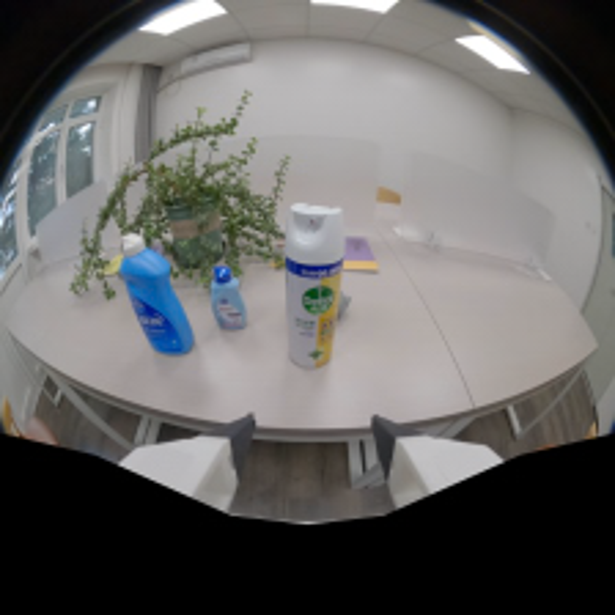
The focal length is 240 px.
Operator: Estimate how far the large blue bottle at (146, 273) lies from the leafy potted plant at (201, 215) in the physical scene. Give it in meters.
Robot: 0.268 m.
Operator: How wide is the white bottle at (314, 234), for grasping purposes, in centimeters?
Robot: 5.6 cm.
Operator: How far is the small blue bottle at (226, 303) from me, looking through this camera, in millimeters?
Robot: 356 mm.
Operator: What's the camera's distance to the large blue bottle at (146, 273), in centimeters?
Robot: 25.0 cm.
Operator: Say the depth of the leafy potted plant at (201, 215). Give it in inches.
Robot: 18.2 in.
